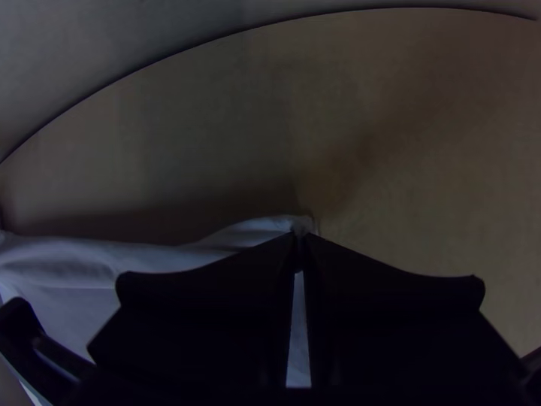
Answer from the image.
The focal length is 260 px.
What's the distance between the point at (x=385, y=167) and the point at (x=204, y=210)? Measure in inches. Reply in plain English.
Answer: About 4.4 inches.
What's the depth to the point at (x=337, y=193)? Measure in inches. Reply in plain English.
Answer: I'd say 5.7 inches.
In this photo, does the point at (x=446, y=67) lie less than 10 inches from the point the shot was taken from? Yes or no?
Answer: yes
